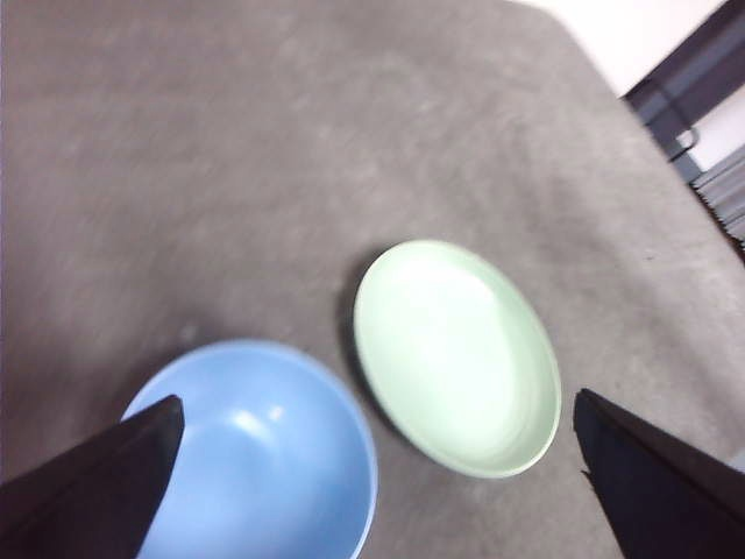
Input: left or right to line up w/ the plate near x=454, y=356? Tell me briefly.
Output: My answer: right.
Input: Can you tell me the distance from the gripper's fingers to the bowl near x=261, y=455? Tell me briefly.
Output: approx 22.7 centimeters
Input: Looking down the gripper's axis, how far ahead of the tips is the plate near x=454, y=356? Tell me briefly.
Output: Still 28.5 centimeters.
